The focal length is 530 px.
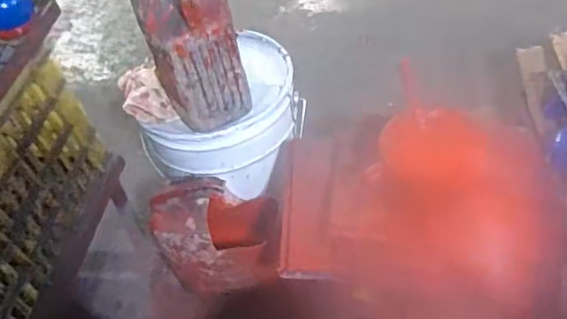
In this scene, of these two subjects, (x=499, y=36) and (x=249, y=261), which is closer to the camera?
(x=249, y=261)

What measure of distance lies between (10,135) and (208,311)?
0.437m

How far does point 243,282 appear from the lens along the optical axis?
937mm

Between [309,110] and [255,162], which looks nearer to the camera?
[255,162]

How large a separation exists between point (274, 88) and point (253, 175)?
0.167 meters

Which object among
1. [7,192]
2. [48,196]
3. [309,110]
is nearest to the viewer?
[7,192]

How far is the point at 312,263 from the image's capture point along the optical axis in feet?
2.456

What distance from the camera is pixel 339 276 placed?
2.438 ft

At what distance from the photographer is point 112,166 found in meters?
1.047

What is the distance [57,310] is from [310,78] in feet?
2.660

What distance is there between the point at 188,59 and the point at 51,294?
46.8 centimetres

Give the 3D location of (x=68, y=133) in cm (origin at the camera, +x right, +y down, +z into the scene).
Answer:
(-37.1, -4.6, 93.5)

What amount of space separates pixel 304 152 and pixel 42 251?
1.472ft

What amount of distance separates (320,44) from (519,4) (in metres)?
0.616

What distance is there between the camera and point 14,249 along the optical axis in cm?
81.7

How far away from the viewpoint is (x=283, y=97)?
2.917 ft

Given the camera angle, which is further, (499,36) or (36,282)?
(499,36)

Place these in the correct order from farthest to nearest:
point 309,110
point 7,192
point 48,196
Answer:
point 309,110
point 48,196
point 7,192

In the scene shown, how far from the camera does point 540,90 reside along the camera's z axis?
1.049 m

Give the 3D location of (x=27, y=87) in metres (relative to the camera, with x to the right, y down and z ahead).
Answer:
(-0.393, -0.111, 0.835)

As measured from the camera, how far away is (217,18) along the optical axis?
707mm

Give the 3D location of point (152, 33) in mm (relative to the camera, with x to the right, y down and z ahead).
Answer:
(-177, -172, 721)

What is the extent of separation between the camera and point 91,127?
992 mm
